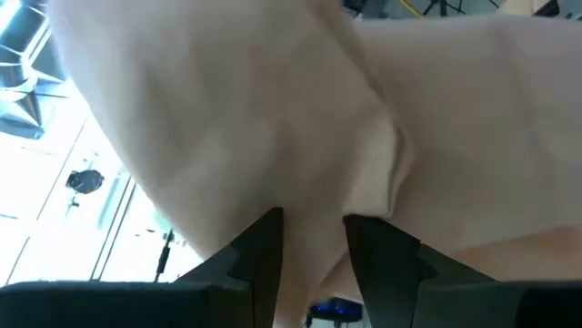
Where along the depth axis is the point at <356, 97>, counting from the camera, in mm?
around 108 mm
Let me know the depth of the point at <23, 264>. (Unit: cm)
around 282.3 cm
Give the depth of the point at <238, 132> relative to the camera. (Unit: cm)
around 10.4 cm
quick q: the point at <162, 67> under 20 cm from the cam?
yes
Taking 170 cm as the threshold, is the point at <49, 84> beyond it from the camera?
yes
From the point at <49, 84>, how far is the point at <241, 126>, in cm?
around 279.7 cm
